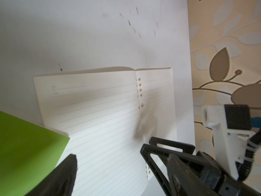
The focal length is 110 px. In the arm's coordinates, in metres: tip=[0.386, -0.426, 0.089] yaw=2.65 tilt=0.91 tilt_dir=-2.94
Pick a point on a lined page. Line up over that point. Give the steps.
Lined page: pixel (101, 110)
Going straight down, the gripper lands at: (88, 142)
Gap right in the image ≈ 0.020 m
Gap up in the image ≈ 0.038 m
Image right, in the arm's axes = (cos(yaw), sin(yaw)) = (cos(2.65), sin(2.65)) = (-0.882, 0.472)
Image up, in the arm's axes = (-sin(yaw), cos(yaw)) = (-0.472, -0.882)
Move = gap right × image right + gap up × image up = 0.020 × (-0.882, 0.472) + 0.038 × (-0.472, -0.882) = (-0.036, -0.024) m
Target = tip + move = (0.386, -0.426) + (-0.036, -0.024) = (0.350, -0.450) m
Length of the move = √((-0.036)² + (-0.024)²) = 0.043 m
Lined up before moving (within 0.02 m)? 0.043 ≥ 0.02, so no
